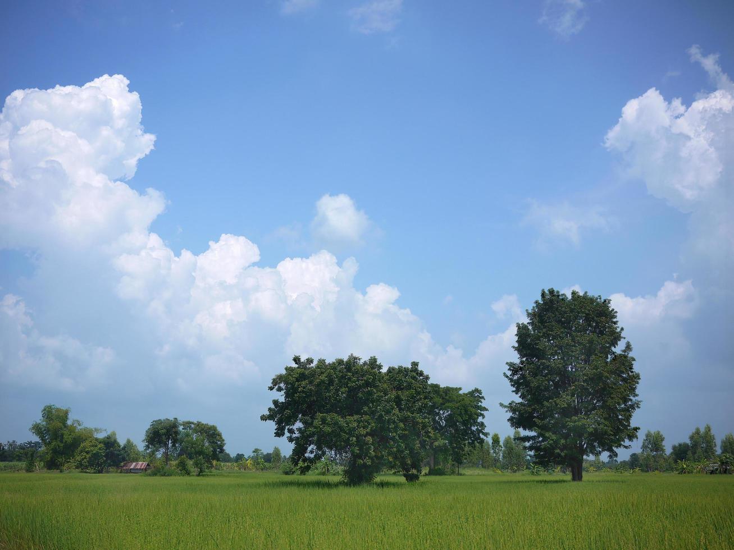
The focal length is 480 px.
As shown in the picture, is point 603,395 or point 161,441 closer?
point 603,395

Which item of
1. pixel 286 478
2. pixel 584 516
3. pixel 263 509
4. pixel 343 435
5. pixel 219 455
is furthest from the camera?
pixel 219 455

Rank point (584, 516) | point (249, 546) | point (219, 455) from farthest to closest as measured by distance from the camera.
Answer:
1. point (219, 455)
2. point (584, 516)
3. point (249, 546)

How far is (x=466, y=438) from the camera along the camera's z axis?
55625mm

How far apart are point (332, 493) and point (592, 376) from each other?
64.8 ft

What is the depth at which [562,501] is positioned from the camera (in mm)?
18656

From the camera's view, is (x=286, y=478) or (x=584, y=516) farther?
(x=286, y=478)

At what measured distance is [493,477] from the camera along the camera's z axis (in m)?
54.1

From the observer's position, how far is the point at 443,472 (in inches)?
2581

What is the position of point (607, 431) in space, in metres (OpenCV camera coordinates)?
(16.25, 10.61, 32.75)

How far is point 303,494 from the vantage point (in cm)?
2362

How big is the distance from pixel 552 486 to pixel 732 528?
1884 cm

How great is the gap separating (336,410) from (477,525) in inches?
793

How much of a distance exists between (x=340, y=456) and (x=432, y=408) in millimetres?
25039

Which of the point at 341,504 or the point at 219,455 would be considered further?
the point at 219,455

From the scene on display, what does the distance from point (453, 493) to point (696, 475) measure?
45.4 m

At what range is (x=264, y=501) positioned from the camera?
20031mm

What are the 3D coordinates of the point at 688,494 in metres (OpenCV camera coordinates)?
(14.29, 9.77, 21.52)

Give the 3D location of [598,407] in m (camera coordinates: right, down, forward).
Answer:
(16.30, 9.33, 34.03)

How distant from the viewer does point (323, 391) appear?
3219cm

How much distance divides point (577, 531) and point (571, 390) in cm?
2331

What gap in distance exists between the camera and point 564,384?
115ft

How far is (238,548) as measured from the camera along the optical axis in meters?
11.2
